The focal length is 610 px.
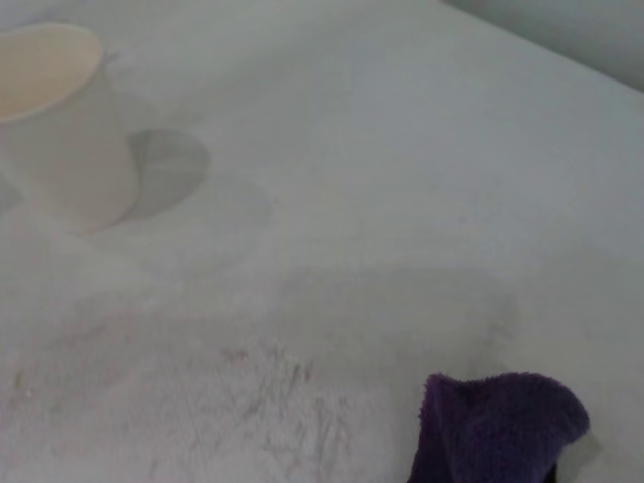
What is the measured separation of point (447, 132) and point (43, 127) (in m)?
0.223

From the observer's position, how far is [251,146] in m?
0.382

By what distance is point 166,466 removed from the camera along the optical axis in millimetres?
261

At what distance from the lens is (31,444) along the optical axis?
273 millimetres

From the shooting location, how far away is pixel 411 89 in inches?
15.84

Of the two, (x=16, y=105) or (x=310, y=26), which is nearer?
(x=16, y=105)

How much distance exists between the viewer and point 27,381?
0.294 meters

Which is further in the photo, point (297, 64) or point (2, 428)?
point (297, 64)

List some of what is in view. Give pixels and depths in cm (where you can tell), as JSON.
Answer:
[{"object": "table", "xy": [403, 200], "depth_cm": 34.1}, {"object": "cup", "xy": [55, 120], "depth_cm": 28.4}, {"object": "rag", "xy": [494, 429]}]

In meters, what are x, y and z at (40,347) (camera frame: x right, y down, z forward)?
(-0.143, 0.052, 0.305)

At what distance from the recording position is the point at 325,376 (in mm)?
280

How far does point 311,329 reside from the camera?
29.6 cm

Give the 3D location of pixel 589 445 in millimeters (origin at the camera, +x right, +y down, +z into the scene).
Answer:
(106, 83, 251)

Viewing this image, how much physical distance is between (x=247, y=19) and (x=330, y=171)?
7.34 inches

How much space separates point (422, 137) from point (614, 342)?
16.0 centimetres

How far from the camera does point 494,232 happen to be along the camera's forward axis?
32.3 cm
